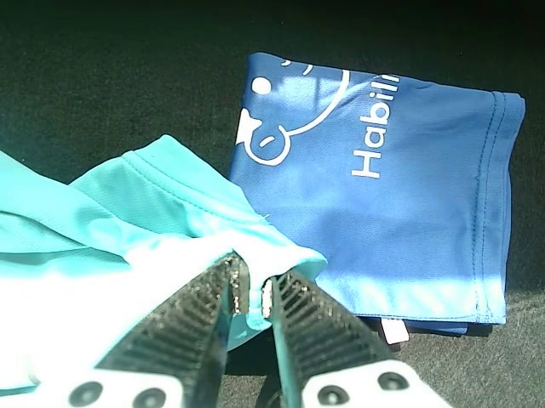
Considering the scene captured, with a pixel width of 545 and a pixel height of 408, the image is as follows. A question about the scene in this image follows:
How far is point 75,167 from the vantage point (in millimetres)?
233

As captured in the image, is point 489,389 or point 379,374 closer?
point 379,374

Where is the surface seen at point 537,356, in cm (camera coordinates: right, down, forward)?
(18.8, 11.0, 26.8)

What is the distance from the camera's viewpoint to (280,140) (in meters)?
0.24

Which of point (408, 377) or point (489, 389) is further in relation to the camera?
point (489, 389)

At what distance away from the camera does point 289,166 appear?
235 mm

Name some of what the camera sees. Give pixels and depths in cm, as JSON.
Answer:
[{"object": "folded blue shirt", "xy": [400, 187], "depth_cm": 24.9}]

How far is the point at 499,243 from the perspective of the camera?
247 millimetres

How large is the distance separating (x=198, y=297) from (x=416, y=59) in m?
0.26

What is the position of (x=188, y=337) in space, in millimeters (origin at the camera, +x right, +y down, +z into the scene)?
(-19, 34, 94)

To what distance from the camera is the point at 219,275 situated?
4.85 inches

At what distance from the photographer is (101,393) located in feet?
0.24

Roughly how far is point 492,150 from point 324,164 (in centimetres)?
11.7

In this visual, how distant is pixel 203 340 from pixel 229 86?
197mm

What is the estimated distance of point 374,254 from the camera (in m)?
0.23

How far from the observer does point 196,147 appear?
24.6 cm

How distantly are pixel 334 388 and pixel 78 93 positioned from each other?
0.766 ft
